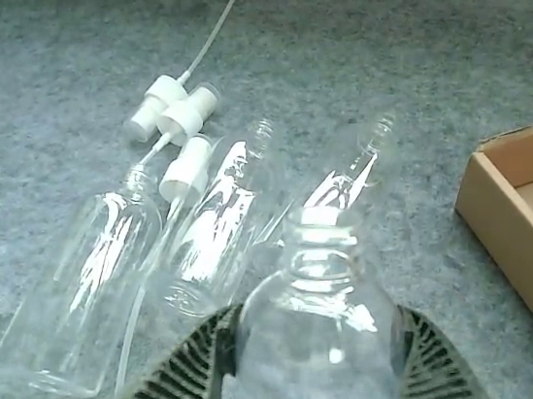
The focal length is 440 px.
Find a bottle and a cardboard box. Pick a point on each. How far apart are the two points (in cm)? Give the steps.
Bottle: pixel (62, 335), depth ≈ 20.5 cm
Cardboard box: pixel (505, 193), depth ≈ 18.6 cm
Offset in the image plane ≈ 20.8 cm
Depth offset = 20.5 - 18.6 = 1.9 cm
Total distance = √(offset in the image plane² + depth offset²) = √(20.8² + 1.9²) = 20.9 cm
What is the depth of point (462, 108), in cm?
27.8
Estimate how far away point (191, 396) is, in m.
0.092
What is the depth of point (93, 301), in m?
0.214
